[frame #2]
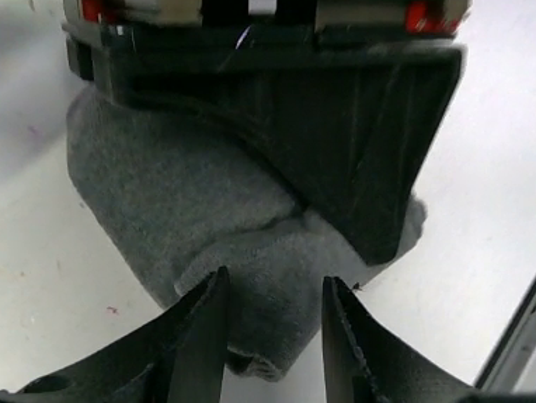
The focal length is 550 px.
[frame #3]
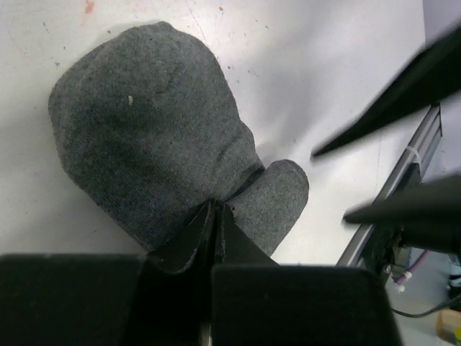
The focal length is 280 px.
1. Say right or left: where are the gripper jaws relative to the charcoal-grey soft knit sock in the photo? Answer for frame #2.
right
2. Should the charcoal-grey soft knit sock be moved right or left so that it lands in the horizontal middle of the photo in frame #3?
right
